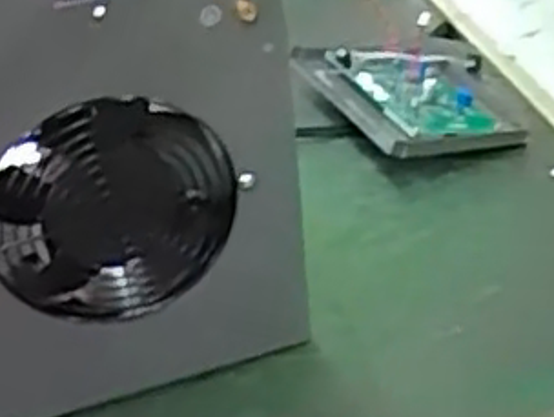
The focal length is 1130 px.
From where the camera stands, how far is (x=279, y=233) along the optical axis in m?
0.725

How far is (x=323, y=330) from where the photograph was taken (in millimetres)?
802

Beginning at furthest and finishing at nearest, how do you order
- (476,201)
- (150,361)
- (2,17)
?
(476,201)
(150,361)
(2,17)

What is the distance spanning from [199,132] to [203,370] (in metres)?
0.177

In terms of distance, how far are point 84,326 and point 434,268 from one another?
276mm

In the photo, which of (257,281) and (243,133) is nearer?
(243,133)

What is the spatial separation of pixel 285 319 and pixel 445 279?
0.142 metres

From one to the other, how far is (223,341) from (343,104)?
0.367 metres

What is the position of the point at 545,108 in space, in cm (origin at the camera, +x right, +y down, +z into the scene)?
(24.9, -9.3, 103.4)

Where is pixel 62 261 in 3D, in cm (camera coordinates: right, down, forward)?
(-13.0, 3.2, 69.5)

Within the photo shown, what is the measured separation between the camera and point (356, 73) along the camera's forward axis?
41.41 inches

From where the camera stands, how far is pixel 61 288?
704 mm

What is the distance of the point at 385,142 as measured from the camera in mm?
961

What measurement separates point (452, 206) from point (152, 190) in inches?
13.25

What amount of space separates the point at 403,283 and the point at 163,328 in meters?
0.197

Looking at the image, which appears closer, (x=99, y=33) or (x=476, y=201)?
(x=99, y=33)

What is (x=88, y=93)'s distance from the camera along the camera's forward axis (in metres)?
0.637

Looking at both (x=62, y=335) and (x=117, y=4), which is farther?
(x=62, y=335)

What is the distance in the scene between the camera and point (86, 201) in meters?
0.676

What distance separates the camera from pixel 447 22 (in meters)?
1.233

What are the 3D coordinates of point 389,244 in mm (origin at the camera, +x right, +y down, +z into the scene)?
(88, 29, 890)

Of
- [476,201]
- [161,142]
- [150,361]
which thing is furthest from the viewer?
[476,201]

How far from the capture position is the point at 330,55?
108.0cm
